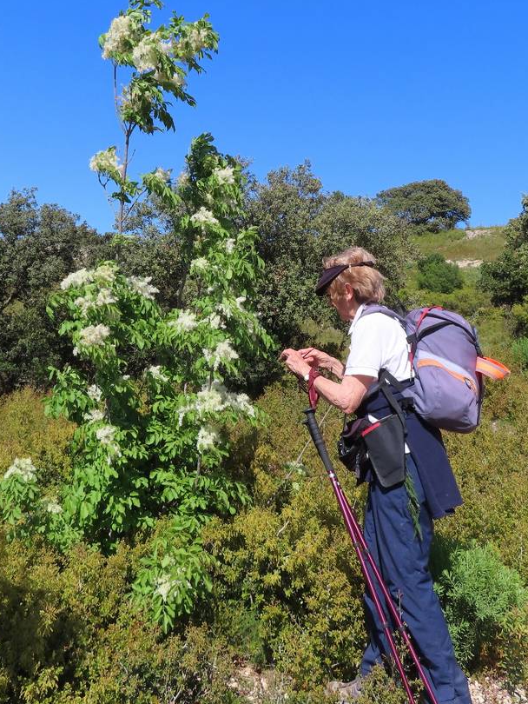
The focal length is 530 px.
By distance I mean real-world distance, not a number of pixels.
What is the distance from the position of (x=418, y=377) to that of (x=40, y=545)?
2.72 metres

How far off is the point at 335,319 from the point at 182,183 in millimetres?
8061

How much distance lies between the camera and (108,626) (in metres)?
2.76

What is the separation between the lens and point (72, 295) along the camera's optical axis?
3329mm

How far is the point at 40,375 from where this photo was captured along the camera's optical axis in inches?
409

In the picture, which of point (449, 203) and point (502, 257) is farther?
point (449, 203)

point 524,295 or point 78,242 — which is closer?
point 78,242

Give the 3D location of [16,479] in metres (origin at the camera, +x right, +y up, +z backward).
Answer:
(-1.64, -0.84, -3.43)

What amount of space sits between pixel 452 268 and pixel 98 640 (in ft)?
63.7

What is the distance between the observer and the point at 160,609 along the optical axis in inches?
112

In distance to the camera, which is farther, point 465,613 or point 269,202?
point 269,202

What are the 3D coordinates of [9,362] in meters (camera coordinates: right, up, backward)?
(-5.11, -0.21, -10.36)

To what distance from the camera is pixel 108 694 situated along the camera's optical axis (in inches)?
89.0

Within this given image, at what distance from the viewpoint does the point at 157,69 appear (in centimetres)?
362

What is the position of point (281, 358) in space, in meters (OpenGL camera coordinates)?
(0.09, -0.03, -2.82)

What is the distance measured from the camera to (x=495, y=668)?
307 cm

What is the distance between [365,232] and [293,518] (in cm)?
928

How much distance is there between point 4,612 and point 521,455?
5125 mm

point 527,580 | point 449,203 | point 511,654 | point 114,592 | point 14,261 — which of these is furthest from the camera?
point 449,203

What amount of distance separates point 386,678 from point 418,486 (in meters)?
0.94

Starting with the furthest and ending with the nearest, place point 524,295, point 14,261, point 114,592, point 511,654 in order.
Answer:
point 524,295
point 14,261
point 114,592
point 511,654

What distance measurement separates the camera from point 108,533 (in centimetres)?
386

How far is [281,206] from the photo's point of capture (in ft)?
35.4
